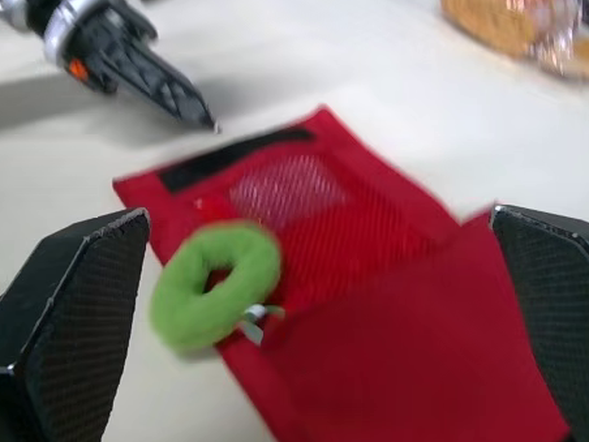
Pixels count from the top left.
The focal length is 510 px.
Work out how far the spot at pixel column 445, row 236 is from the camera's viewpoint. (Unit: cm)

Roughly 32.5 centimetres.

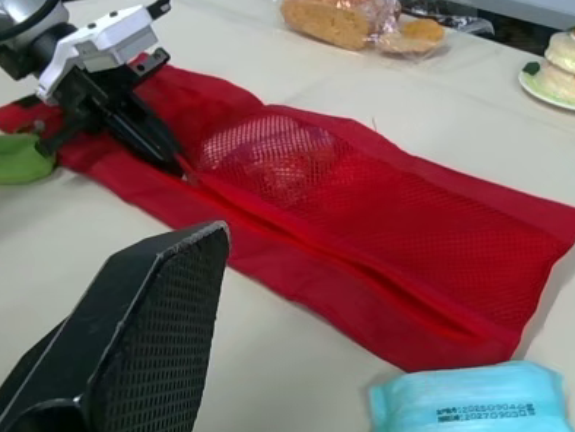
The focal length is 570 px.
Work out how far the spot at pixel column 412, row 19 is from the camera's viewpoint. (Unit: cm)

Roughly 69.6 centimetres.

